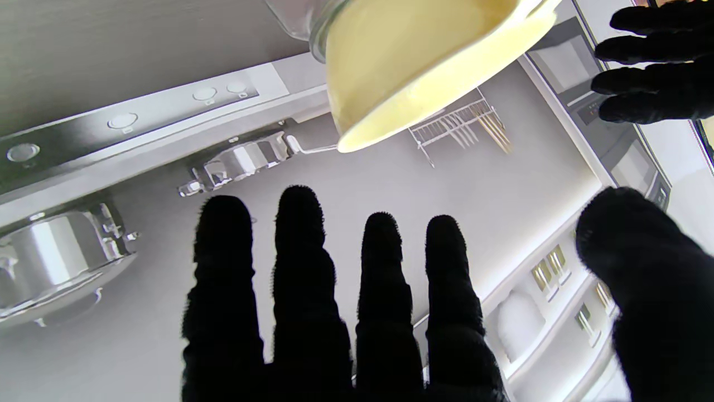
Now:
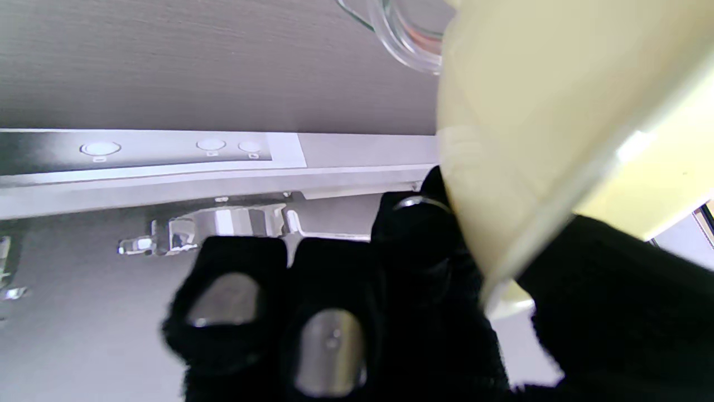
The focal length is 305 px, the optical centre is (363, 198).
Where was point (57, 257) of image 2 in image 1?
[142, 209]
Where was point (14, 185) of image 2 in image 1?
[81, 166]
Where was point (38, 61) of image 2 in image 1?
[62, 71]
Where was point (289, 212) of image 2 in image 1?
[288, 137]
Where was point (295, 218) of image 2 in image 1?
[294, 140]
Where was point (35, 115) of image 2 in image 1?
[66, 108]
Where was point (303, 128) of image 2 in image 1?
[274, 56]
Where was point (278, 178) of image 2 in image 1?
[269, 110]
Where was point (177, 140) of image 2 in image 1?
[177, 97]
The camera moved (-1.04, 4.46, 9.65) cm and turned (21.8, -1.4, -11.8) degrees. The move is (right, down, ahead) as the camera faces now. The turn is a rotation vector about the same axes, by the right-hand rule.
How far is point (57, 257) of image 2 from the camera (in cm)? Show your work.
Same point in image 1: (142, 209)
Lens distortion: small
Without the rotation = (142, 209) rotated by (-21.8, 1.4, 11.8) degrees = (131, 281)
Parallax in x = 131 − 57 = 74 px
Pixels from centre = 131 − 363 = -232 px
Depth = (focal length × move right − pixels from centre × move ahead) ÷ parallax = (305 × (-1.04) − (-232) × 9.65) ÷ 74 = (-317.2 − (-2238.8)) ÷ 74 = 1921.6 ÷ 74 = 26.0 cm
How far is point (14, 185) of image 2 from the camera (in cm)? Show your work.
Same point in image 1: (81, 166)
Lens distortion: too large to triangulate
Depth by eye ≈ 26.3 cm
